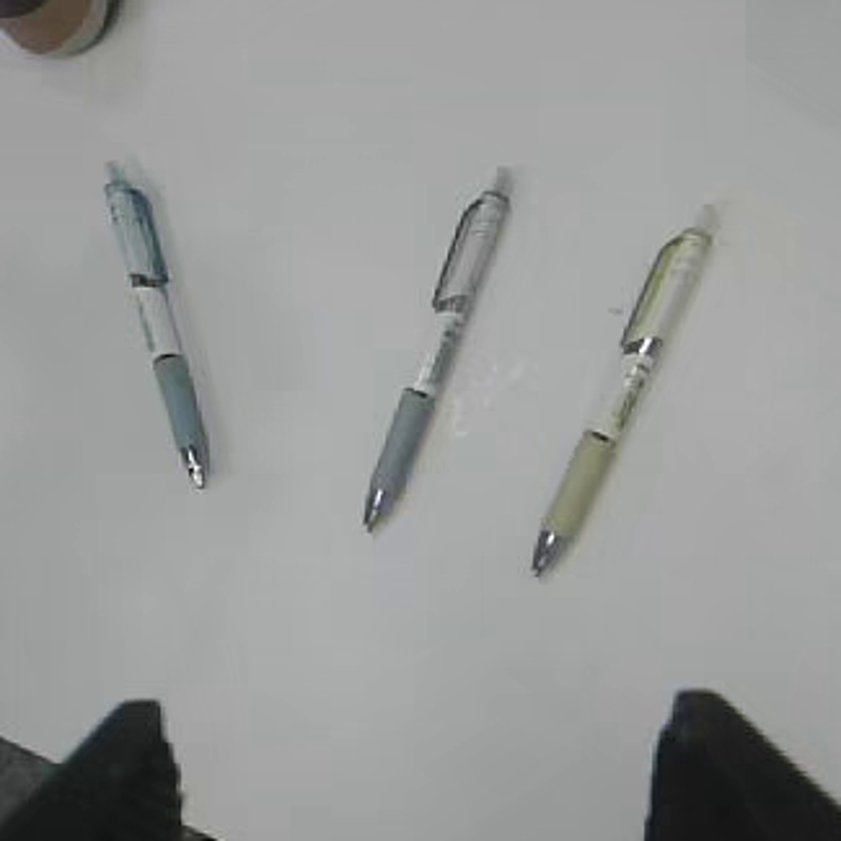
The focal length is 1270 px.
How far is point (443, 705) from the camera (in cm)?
45.3
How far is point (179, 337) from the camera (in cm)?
51.5
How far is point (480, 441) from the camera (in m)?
0.472
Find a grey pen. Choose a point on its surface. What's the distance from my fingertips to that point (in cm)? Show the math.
Where the fingertips would meet: pixel (406, 732), depth ≈ 12.1 cm
Grey pen: pixel (485, 216), depth ≈ 48.3 cm
Ahead = object depth - fingertip depth = 48.3 - 12.1 = 36.2 cm
Right of the fingertips ≈ 2.6 cm
Down from the fingertips ≈ -12.1 cm
Distance = √(ahead² + right² + down²) = √(36.2² + 2.6² + (-12.1)²) = 38.3 cm
